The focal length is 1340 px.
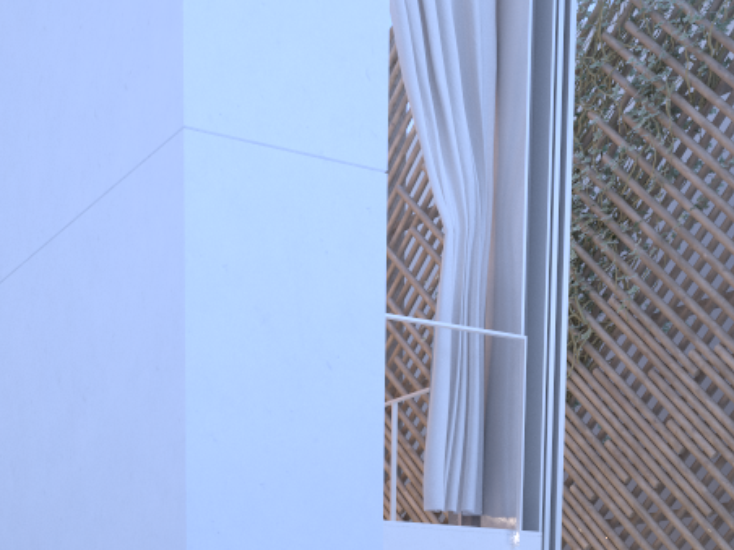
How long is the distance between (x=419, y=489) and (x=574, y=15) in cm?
296

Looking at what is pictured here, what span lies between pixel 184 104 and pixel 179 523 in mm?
315

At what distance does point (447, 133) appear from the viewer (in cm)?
400

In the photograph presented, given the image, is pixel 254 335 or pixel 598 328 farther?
pixel 598 328

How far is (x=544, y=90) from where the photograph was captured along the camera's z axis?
4.09 m

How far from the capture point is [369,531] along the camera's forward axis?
3.88 feet

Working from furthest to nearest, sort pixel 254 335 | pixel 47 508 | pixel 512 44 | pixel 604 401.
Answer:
pixel 604 401 → pixel 512 44 → pixel 47 508 → pixel 254 335

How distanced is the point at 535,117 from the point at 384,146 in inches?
113

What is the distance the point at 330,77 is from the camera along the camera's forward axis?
4.14ft

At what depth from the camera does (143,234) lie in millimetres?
1217

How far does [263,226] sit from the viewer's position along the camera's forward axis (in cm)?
119

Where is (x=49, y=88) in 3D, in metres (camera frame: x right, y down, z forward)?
(-0.30, -0.17, 1.44)

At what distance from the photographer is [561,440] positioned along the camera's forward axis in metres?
3.85

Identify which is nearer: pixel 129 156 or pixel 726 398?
pixel 129 156

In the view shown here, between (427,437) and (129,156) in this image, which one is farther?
(427,437)

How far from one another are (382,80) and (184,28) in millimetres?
184

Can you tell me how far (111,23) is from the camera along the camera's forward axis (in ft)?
4.33

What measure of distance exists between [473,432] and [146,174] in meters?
2.67

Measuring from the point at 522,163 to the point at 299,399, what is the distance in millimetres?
2866

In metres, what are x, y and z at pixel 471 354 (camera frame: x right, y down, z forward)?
(0.28, 0.20, 3.88)

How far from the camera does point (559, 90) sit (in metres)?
4.09

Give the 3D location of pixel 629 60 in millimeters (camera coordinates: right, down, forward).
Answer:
(983, -725, 6062)

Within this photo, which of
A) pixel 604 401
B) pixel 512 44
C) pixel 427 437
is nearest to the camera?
pixel 427 437
